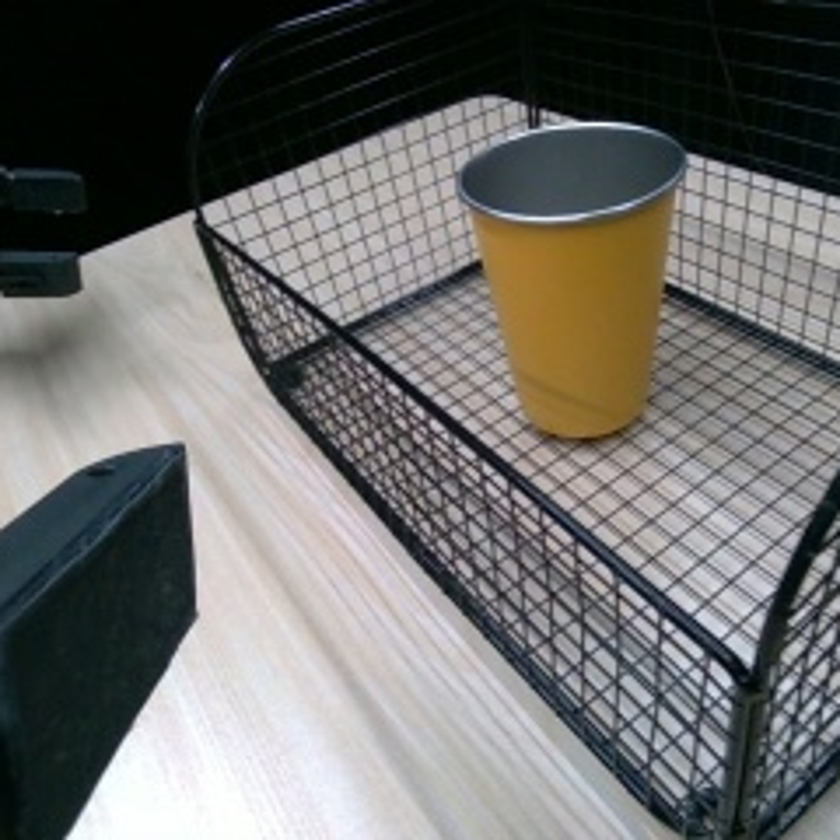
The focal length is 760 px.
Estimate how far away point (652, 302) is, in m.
0.297
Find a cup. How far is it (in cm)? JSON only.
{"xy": [582, 278], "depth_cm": 27.2}
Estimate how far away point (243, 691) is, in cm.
27.7
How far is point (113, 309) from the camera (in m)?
0.520
